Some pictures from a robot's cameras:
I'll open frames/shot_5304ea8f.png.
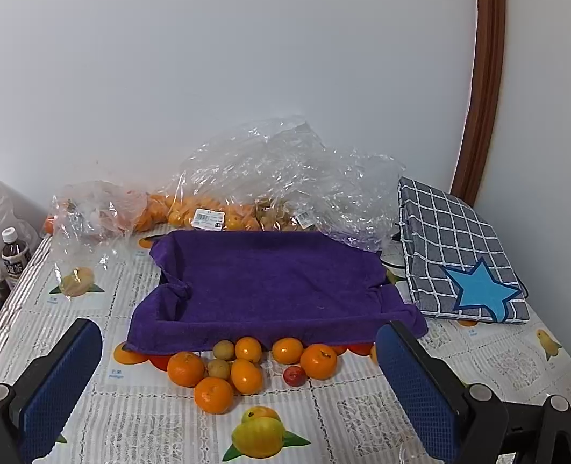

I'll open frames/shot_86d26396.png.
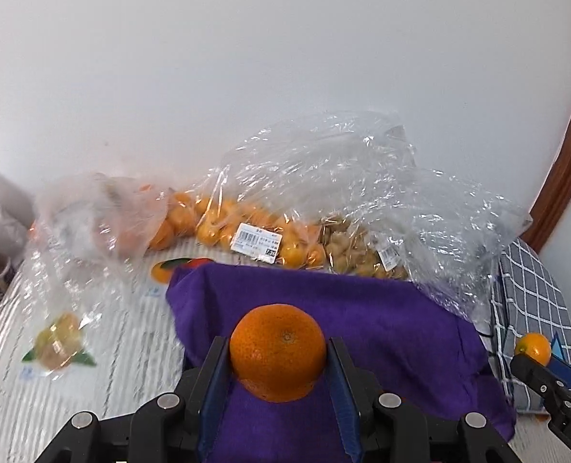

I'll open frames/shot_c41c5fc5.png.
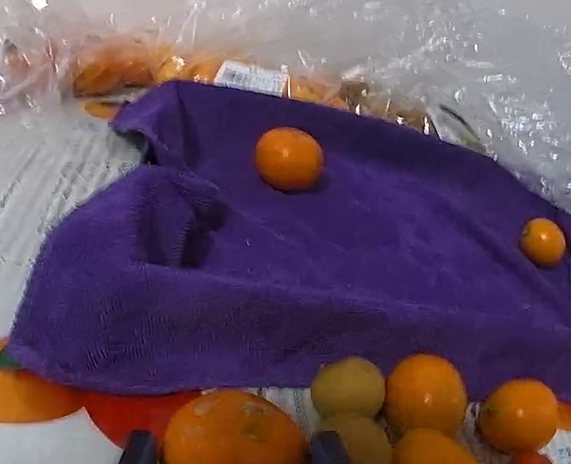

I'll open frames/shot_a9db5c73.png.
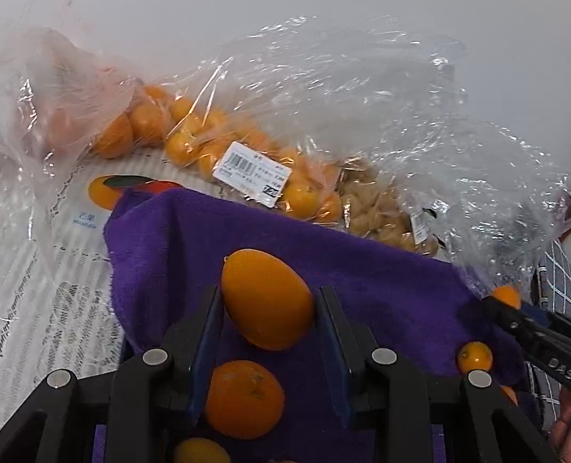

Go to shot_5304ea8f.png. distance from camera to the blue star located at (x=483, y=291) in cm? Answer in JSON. {"result_cm": 49.0}
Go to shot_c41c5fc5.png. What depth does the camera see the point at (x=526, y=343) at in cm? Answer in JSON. {"result_cm": 16.9}
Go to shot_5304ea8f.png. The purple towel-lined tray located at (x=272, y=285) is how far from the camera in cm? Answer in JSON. {"result_cm": 49.0}
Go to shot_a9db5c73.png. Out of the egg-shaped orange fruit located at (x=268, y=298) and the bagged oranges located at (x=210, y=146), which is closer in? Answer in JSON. {"result": "egg-shaped orange fruit"}
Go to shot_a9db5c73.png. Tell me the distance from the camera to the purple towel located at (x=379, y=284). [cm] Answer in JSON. {"result_cm": 26.4}
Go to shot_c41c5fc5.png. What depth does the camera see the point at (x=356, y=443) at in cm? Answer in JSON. {"result_cm": 12.3}
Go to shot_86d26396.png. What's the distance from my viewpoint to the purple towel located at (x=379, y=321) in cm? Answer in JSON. {"result_cm": 32.2}
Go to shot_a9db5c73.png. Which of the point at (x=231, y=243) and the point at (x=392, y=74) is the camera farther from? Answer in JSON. {"result": "point at (x=392, y=74)"}
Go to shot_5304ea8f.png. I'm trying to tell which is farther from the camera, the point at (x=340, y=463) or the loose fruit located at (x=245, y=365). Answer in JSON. {"result": "loose fruit located at (x=245, y=365)"}
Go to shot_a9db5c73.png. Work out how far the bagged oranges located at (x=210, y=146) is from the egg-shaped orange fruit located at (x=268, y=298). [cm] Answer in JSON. {"result_cm": 18.9}
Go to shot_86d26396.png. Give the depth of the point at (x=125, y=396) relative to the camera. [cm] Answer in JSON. {"result_cm": 19.8}
